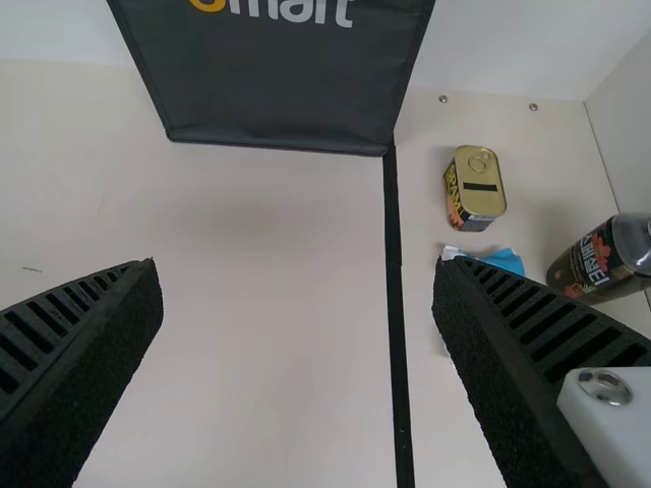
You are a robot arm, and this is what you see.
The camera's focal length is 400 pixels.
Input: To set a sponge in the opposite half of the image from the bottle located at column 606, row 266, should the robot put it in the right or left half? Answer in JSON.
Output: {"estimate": "left"}
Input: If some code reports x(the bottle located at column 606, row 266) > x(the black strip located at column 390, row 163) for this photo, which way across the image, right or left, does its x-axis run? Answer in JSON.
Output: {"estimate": "right"}
